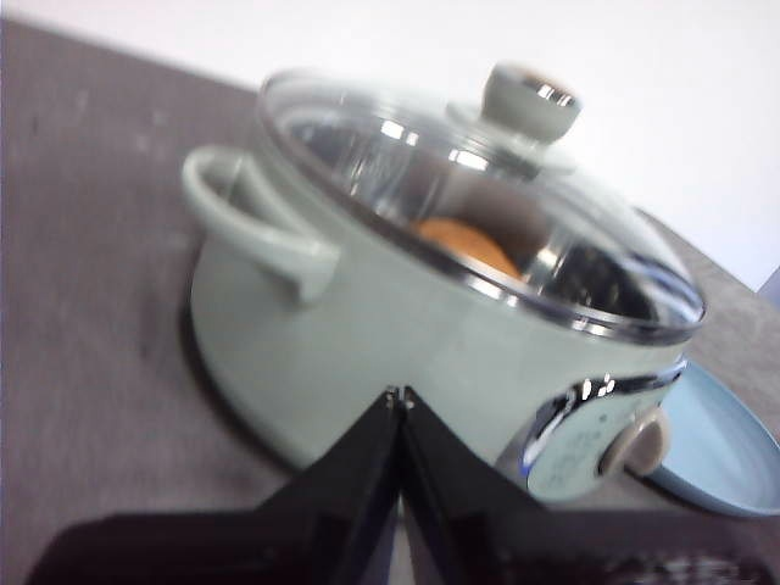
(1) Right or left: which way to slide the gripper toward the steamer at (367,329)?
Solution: Left.
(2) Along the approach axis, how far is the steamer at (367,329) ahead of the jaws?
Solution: About 0.075 m.
